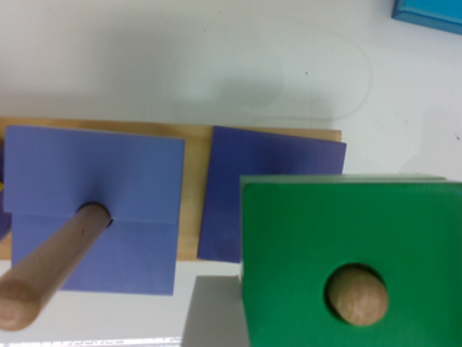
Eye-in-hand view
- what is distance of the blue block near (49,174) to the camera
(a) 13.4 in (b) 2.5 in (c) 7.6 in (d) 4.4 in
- c
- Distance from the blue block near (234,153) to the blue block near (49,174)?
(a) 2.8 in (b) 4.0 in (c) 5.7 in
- b
